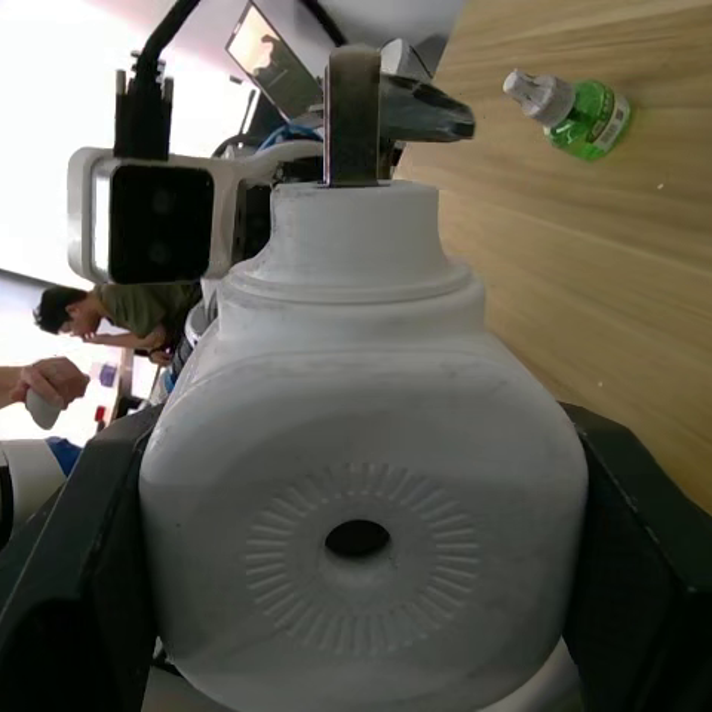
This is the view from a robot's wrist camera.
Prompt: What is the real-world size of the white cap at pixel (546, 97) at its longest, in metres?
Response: 0.045 m

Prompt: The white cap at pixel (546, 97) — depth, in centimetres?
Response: 34.5 cm

